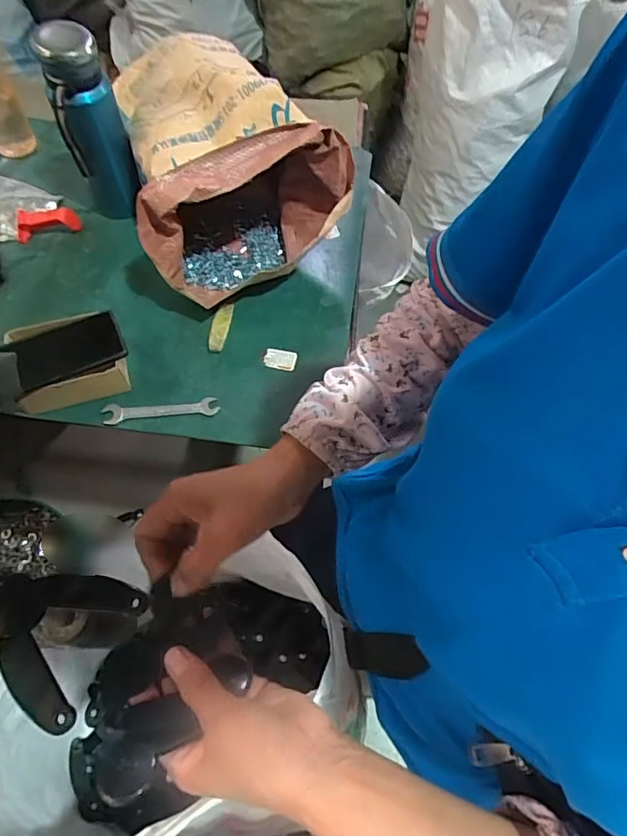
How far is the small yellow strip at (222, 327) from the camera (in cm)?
67.2
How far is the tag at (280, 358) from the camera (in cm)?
66.4
